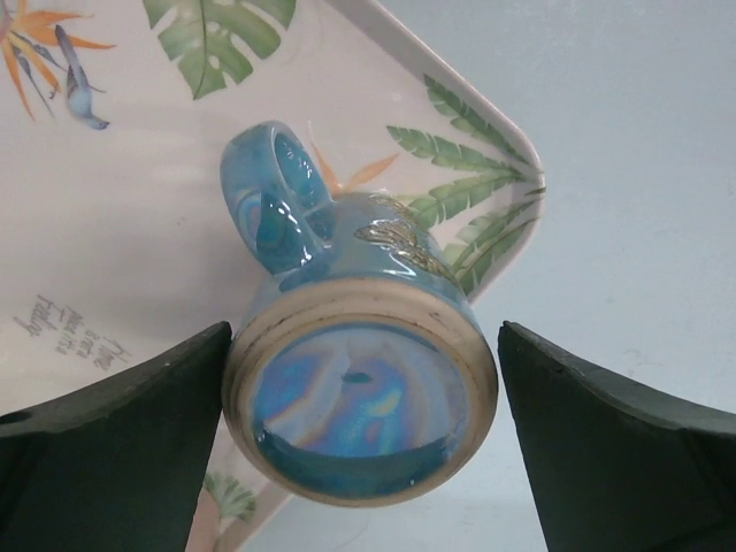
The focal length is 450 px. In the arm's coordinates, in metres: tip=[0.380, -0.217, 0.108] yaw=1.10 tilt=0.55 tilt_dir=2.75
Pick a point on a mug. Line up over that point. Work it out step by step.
Mug: at (361, 382)
Spot straight below the gripper: (366, 332)
Error right in the image: about 0.001 m
Error up in the image: about 0.000 m
Image right, in the arm's axes = (cos(yaw), sin(yaw)) = (cos(1.10), sin(1.10)) = (0.454, 0.891)
Image up, in the arm's axes = (-sin(yaw), cos(yaw)) = (-0.891, 0.454)
Move = error right * image right + error up * image up = 0.001 * (0.454, 0.891) + 0.000 * (-0.891, 0.454) = (0.000, 0.001) m
Goal = tip + move = (0.380, -0.217) + (0.000, 0.001) = (0.380, -0.216) m
Distance to move = sqrt(0.000^2 + 0.001^2) = 0.001 m
Lined up before the move (within 0.02 m)? 0.001 < 0.02, so yes
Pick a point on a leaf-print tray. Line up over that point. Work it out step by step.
Leaf-print tray: at (129, 94)
Spot straight below the gripper: (366, 332)
Error right in the image: about -0.115 m
Error up in the image: about 0.080 m
Image right, in the arm's axes = (cos(yaw), sin(yaw)) = (cos(1.10), sin(1.10)) = (0.454, 0.891)
Image up, in the arm's axes = (-sin(yaw), cos(yaw)) = (-0.891, 0.454)
Move = error right * image right + error up * image up = -0.115 * (0.454, 0.891) + 0.080 * (-0.891, 0.454) = (-0.123, -0.066) m
Goal = tip + move = (0.380, -0.217) + (-0.123, -0.066) = (0.257, -0.283) m
Distance to move = sqrt((-0.123)^2 + (-0.066)^2) = 0.140 m
Lined up before the move (within 0.02 m)? 0.140 >= 0.02, so no
